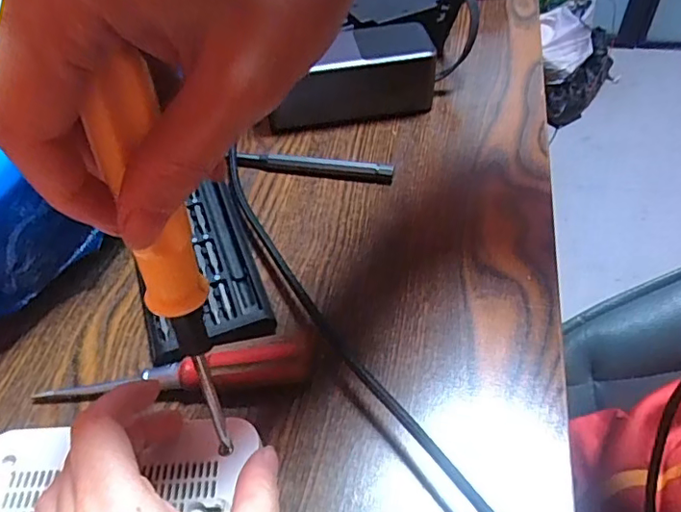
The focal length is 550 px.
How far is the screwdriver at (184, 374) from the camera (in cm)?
27.6
